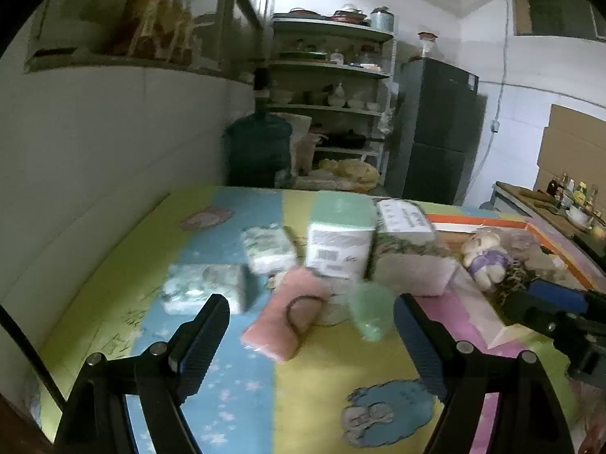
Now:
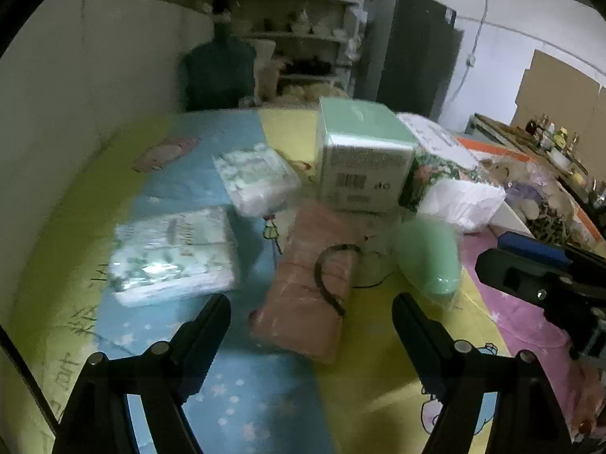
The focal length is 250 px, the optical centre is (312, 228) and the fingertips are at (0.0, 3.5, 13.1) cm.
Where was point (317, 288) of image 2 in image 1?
[285, 319]
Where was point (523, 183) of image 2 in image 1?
[494, 250]
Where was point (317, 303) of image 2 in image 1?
[283, 327]
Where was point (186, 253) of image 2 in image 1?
[212, 287]
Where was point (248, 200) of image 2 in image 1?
[257, 262]
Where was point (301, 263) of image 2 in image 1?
[280, 303]
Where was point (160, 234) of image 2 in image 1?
[198, 274]
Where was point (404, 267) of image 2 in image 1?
[353, 317]
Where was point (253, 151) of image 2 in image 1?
[268, 229]
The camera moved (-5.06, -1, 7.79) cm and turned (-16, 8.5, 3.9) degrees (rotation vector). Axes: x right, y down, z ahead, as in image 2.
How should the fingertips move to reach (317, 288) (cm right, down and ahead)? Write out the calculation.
Match in image 1: (285, 319)
Lens distortion: small
With the camera's turn undone = (285, 319) rotated by (16, -8.5, -3.9) degrees = (253, 249)
Shift in x = 253 - 317 = -64 px
Pixels from centre = 253 - 312 = -59 px
Depth = (focal length * move right - pixels from centre * move ahead) / shift = (250 * (-5.06) - (-59) * 7.79) / (-64) = (-1265 - (-459.61)) / (-64) = -805.39 / (-64) = 12.6 cm
Right of the camera = (x - centre x) * depth / focal length = (317 - 312) * 12.6 / 250 = 0.3 cm
Down from the camera = (y - centre y) * depth / focal length = (288 - 228) * 12.6 / 250 = 3.0 cm
Offset = (right, down, depth) - fingertips = (0.3, 3.0, 12.6) - (0.0, 3.5, 13.1) = (0.3, -0.5, -0.5) cm
Between the fingers? yes
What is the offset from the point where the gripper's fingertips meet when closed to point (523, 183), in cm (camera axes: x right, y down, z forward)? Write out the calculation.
Match in image 1: (494, 250)
Lens distortion: too large to triangulate
Depth ≈ 20.3 cm
Right of the camera ≈ 23.8 cm
Down from the camera ≈ -5.2 cm
Offset = (right, down, depth) - fingertips = (23.8, -5.2, 20.3) - (0.0, 3.5, 13.1) = (23.8, -8.7, 7.2) cm
Between the fingers? no
